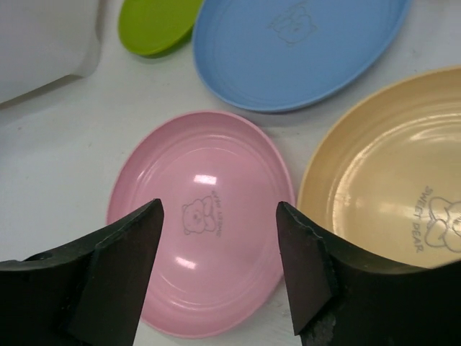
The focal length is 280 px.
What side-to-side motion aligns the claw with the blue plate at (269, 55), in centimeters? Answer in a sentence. The off-center distance of the blue plate at (269, 55) from the gripper centerline is 4.3 centimeters to the right.
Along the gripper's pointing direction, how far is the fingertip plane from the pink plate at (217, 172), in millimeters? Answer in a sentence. Looking down the gripper's axis, the fingertips are behind the pink plate at (217, 172) by 94 millimeters.
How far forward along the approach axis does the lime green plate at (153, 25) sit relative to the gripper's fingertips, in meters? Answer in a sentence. In the gripper's forward direction, the gap from the tips to the lime green plate at (153, 25) measures 0.300 meters.
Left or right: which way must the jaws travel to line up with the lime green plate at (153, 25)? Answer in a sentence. The lime green plate at (153, 25) lies to the gripper's left.
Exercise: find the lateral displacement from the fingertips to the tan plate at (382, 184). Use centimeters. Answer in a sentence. Taken left-right from the claw, the tan plate at (382, 184) is located 11.8 centimeters to the right.
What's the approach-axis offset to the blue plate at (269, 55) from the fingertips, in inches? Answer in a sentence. In the pointing direction, the distance still to close between the jaws and the blue plate at (269, 55) is 7.3 inches.
